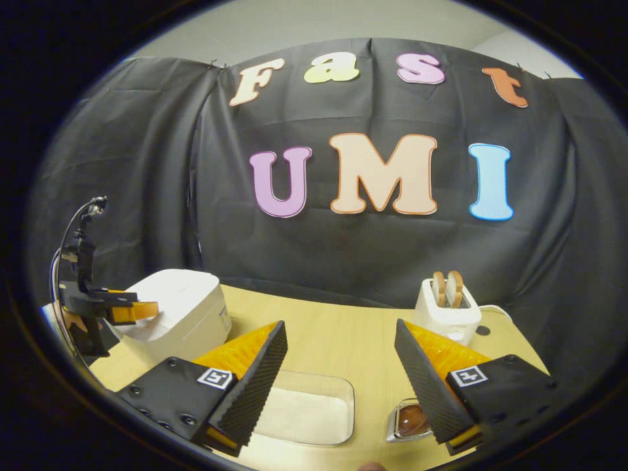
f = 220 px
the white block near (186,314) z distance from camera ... 31 centimeters
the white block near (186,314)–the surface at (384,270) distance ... 65 centimeters
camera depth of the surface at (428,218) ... 64 centimeters
